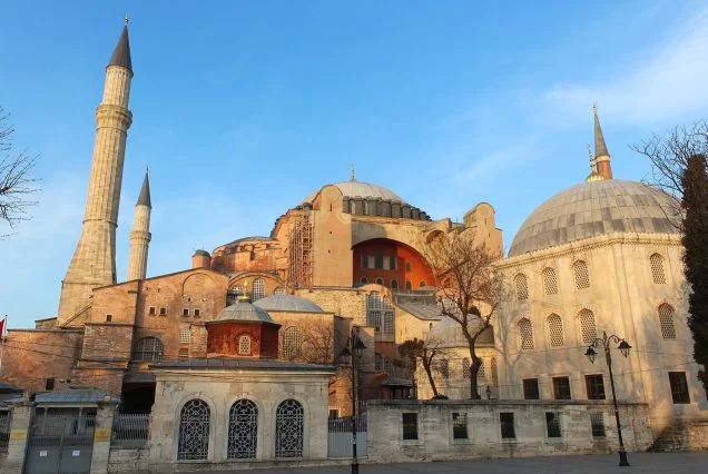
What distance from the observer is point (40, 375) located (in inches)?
1275

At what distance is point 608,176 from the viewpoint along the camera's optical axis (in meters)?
34.8

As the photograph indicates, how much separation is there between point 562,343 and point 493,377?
4.41 m

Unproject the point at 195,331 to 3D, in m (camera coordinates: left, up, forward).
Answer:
(9.12, -5.41, 32.50)

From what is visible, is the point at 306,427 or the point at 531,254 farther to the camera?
the point at 531,254

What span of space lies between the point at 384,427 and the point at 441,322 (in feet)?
45.2

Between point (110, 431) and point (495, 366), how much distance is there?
18.1 m

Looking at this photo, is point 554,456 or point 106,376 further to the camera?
point 106,376

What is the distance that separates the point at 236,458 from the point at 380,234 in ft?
111

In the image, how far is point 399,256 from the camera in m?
51.4

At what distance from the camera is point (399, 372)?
1491 inches

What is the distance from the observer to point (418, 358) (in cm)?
3053

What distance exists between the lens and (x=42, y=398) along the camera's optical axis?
640 inches

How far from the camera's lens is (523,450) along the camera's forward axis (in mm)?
19438

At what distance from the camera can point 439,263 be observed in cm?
4828

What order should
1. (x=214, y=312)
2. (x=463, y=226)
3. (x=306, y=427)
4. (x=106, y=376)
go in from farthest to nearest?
(x=463, y=226) > (x=214, y=312) > (x=106, y=376) > (x=306, y=427)

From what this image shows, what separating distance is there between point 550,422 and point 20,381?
28.2m

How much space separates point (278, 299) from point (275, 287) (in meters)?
6.12

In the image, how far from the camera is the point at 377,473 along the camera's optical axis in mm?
15008

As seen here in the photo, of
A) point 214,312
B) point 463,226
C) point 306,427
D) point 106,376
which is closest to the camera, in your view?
point 306,427

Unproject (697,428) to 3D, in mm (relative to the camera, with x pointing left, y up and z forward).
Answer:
(-12392, -6929, 20406)

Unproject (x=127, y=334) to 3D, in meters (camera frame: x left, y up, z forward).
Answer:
(13.41, -5.76, 33.47)

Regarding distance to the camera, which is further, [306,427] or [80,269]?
[80,269]
